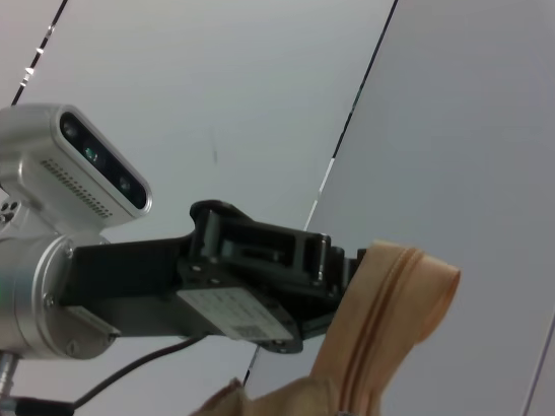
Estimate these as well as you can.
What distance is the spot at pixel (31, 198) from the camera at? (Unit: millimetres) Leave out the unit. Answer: 378
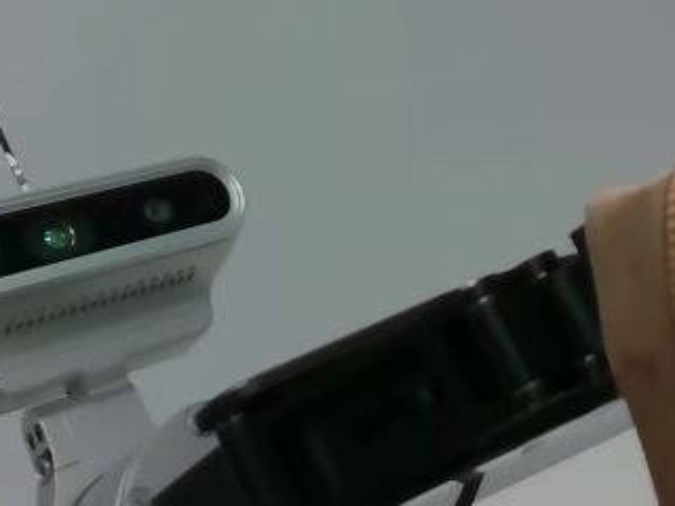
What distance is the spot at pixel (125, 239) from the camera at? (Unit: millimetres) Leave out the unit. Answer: 382
